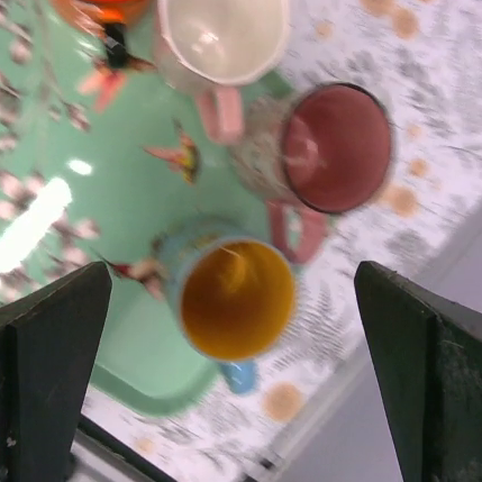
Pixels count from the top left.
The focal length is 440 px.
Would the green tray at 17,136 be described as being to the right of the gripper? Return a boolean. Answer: False
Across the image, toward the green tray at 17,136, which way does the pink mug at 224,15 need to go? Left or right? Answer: Left
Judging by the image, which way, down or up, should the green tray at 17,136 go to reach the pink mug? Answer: Up
